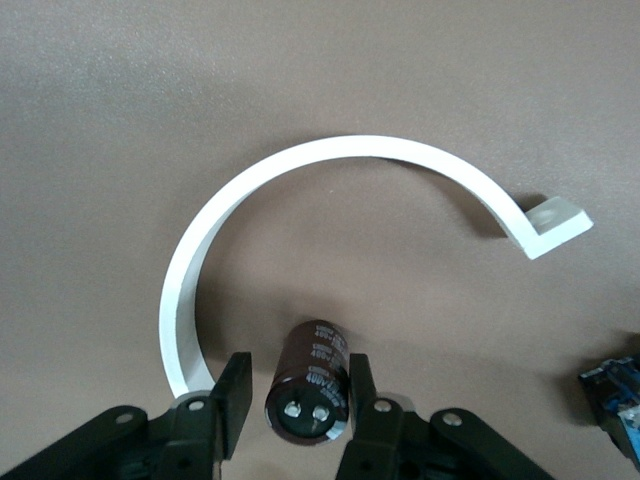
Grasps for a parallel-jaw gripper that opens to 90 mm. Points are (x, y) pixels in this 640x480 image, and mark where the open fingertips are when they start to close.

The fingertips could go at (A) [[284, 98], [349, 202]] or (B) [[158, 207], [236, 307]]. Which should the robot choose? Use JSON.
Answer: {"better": "A", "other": "off_balance"}

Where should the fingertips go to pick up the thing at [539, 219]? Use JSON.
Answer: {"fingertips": [[278, 121], [315, 196]]}

